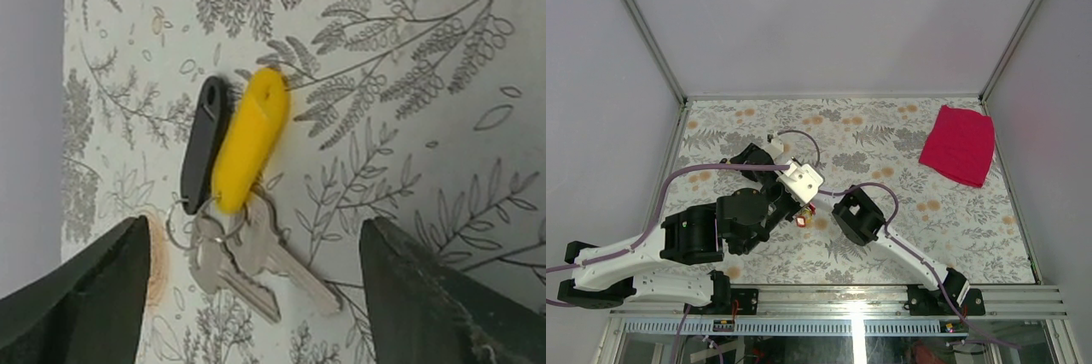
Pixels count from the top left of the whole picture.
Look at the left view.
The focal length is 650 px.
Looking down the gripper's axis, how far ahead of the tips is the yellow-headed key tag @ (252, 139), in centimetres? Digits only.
4.3
